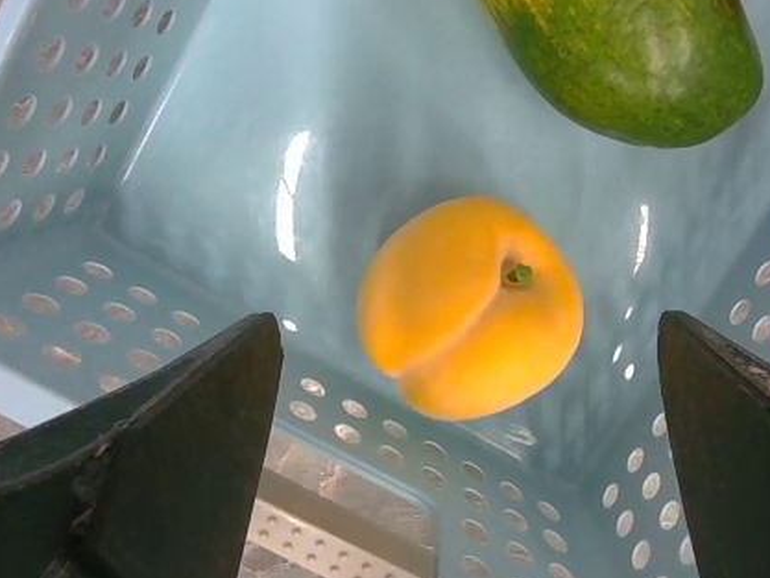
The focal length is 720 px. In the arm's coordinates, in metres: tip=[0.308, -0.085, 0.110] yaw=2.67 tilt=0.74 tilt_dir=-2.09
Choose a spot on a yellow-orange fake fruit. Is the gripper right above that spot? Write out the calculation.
Yellow-orange fake fruit: pixel (471, 305)
Spot straight below the gripper: (460, 288)
Error right in the picture ≈ 0.003 m
Error up in the picture ≈ -0.004 m
Picture right, in the arm's axes = (cos(yaw), sin(yaw)) = (cos(2.67), sin(2.67)) = (-0.891, 0.454)
Picture up, in the arm's axes = (-sin(yaw), cos(yaw)) = (-0.454, -0.891)
Move = error right × picture right + error up × picture up = 0.003 × (-0.891, 0.454) + (-0.004) × (-0.454, -0.891) = (-0.001, 0.005) m
New position = tip + move = (0.308, -0.085) + (-0.001, 0.005) = (0.307, -0.080) m
Length of the move = √((-0.001)² + 0.005²) = 0.005 m
Lined up (within 0.02 m)? 0.005 < 0.02, so yes
